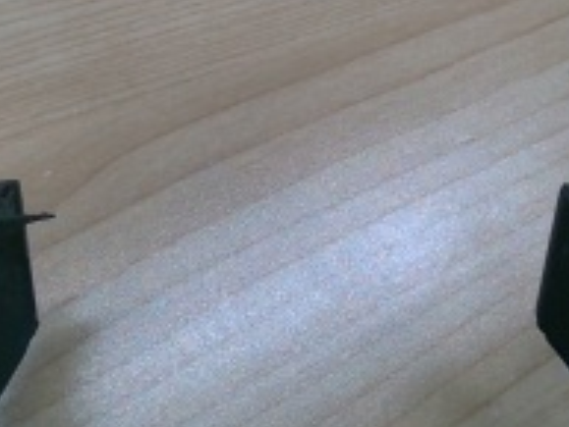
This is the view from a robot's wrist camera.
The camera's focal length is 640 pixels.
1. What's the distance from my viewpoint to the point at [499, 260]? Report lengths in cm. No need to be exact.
13 cm
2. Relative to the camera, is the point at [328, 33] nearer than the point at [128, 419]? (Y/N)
N
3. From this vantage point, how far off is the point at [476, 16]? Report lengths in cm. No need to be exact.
16 cm
